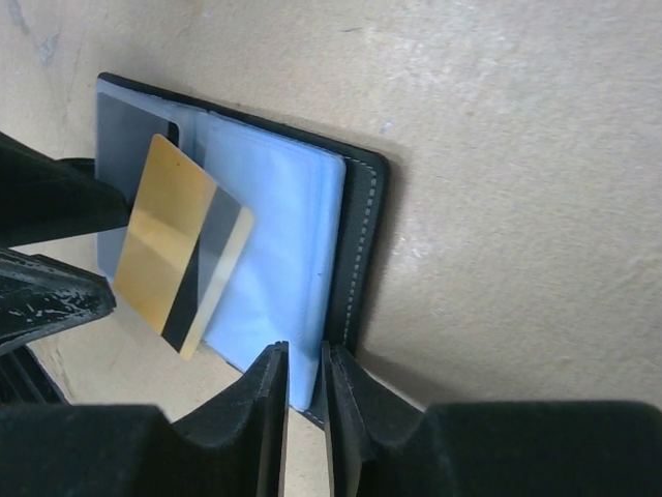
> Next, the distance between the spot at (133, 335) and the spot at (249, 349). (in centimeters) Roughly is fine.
11
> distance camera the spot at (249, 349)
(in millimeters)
173
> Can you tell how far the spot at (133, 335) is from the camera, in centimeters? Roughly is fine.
25
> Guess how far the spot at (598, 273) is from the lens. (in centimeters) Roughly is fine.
11
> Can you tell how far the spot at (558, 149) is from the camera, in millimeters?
105
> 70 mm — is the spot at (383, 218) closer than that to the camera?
no
